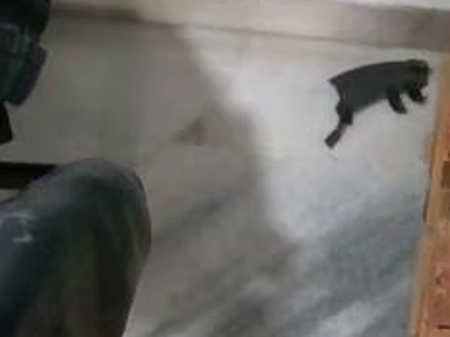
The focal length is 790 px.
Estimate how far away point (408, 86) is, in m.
0.956
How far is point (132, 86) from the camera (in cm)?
97.1
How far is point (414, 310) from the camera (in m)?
0.822
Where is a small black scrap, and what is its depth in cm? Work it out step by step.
Pixel: (386, 82)
Opposite edges: (336, 110), (429, 66)
Size in the image = √((429 − 336)² + (110 − 66)²) = 103 px
Real size ≈ 12.8 cm
Depth = focal length × real size / size in the image = 790 × 12.8 / 103 = 98.2 cm
